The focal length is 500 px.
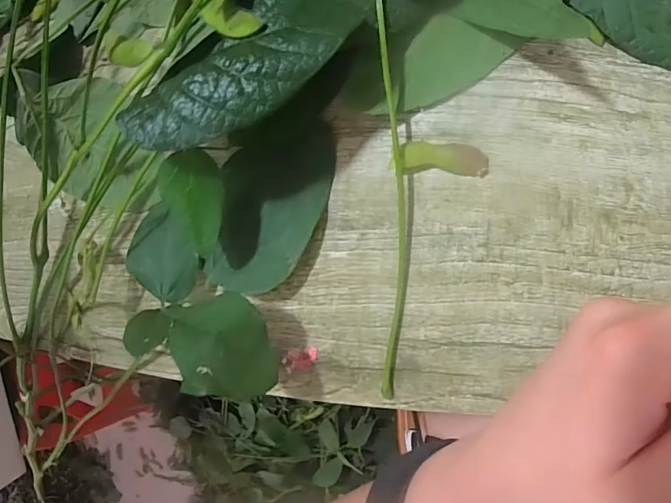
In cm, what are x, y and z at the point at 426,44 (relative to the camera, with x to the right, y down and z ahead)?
(3.3, -8.7, 19.4)

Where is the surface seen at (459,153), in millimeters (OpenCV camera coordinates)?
(49, -40, 194)

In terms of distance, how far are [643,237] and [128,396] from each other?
1195 millimetres

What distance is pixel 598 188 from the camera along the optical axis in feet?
0.586

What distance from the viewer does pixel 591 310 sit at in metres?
0.122

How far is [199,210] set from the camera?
200mm

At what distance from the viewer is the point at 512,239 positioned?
193mm

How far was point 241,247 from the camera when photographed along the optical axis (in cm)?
22.4

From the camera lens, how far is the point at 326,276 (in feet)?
0.733

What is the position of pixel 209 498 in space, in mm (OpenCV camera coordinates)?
(-389, 636, 1209)

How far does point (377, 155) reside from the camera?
0.690 feet

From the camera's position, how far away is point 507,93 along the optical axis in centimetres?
18.8

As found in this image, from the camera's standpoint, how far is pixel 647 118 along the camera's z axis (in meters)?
0.168
